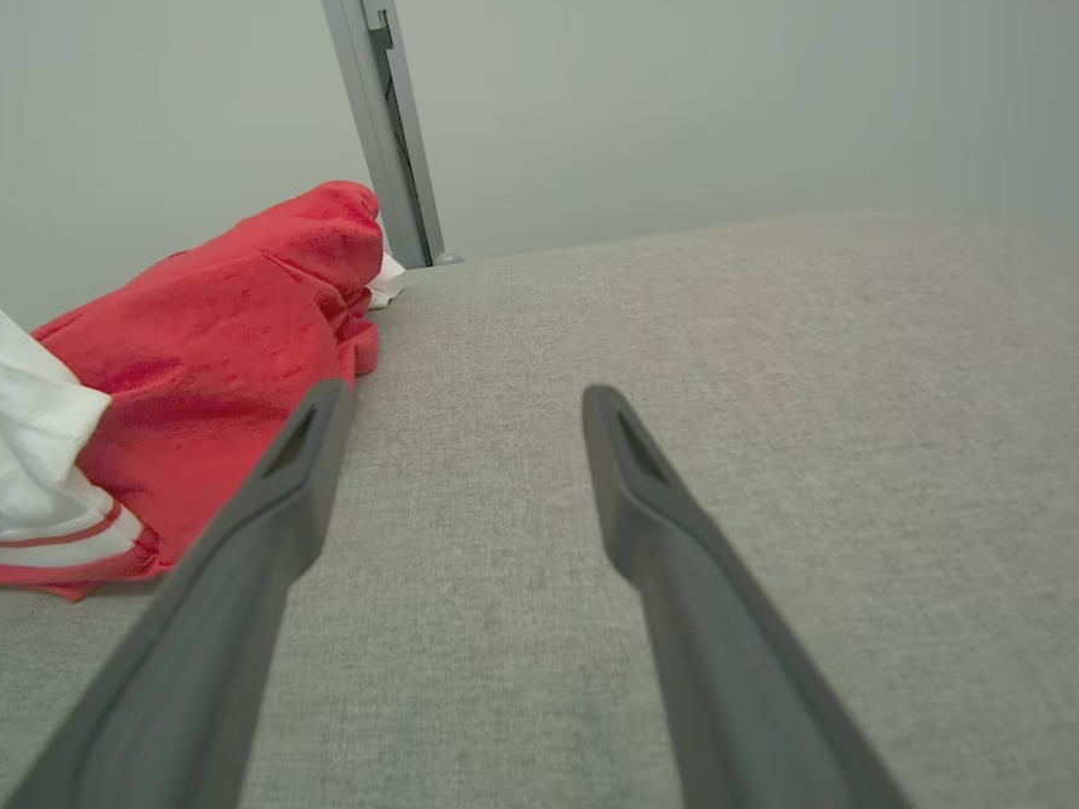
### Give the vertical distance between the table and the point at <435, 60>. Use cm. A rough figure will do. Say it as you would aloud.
Seven centimetres.

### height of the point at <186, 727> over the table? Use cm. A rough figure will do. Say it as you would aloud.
Eleven centimetres.

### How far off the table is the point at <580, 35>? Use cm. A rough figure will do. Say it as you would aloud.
Seven centimetres.

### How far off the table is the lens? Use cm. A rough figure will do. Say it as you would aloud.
Sixteen centimetres.

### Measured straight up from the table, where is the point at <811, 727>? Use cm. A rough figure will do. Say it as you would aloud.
Ten centimetres.

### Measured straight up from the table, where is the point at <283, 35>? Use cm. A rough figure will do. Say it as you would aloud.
Twelve centimetres.

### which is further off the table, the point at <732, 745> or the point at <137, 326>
The point at <732, 745>.

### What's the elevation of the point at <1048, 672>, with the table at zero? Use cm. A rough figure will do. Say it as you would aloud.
Zero centimetres.

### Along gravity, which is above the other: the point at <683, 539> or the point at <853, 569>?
The point at <683, 539>.

